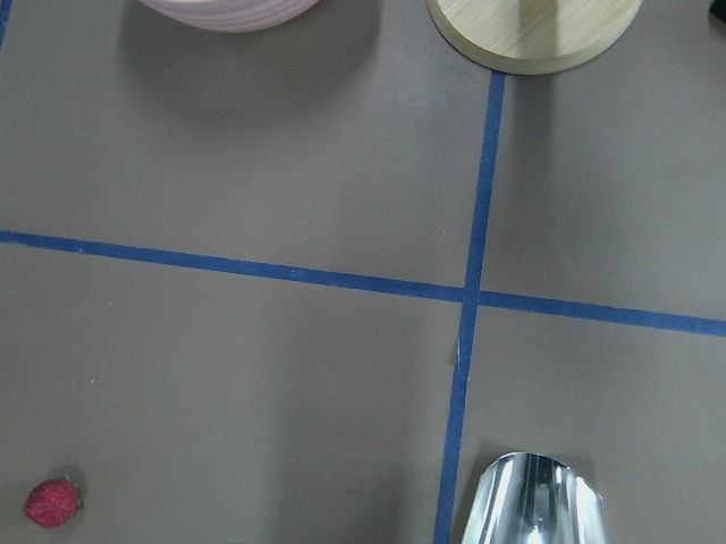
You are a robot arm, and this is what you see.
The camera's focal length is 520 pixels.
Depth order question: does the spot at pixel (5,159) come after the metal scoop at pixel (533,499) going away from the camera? yes
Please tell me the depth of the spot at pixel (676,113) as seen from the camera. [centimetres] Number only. 34.7
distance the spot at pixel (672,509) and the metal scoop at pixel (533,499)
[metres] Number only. 0.087
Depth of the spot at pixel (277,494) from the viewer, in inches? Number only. 13.9
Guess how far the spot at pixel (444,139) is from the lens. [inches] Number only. 14.4
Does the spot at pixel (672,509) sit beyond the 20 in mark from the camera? no
